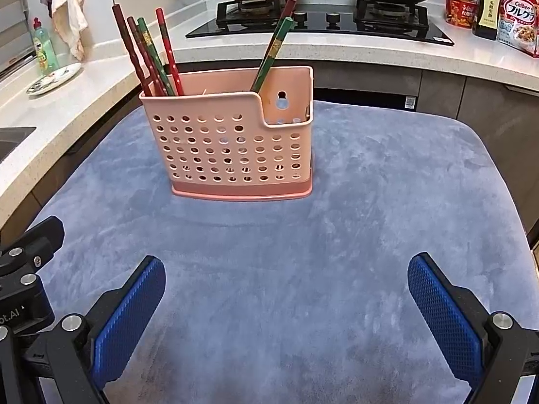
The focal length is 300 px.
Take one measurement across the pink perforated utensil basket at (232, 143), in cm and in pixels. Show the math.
Actual size ≈ 15.9 cm
Opposite edges: (225, 69), (231, 200)
Size in the image = sqrt((231 - 225)^2 + (200 - 69)^2) = 131 px
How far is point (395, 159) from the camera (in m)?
0.414
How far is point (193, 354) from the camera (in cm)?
22.7
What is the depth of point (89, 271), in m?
0.287
